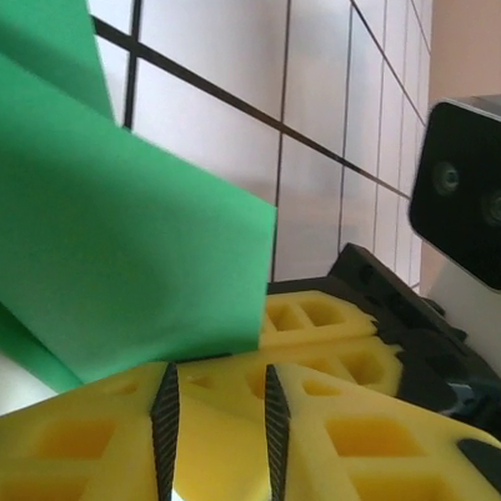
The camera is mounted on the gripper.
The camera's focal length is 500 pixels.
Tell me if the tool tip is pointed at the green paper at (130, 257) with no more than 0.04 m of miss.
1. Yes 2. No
1. Yes
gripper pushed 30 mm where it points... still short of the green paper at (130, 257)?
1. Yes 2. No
2. No
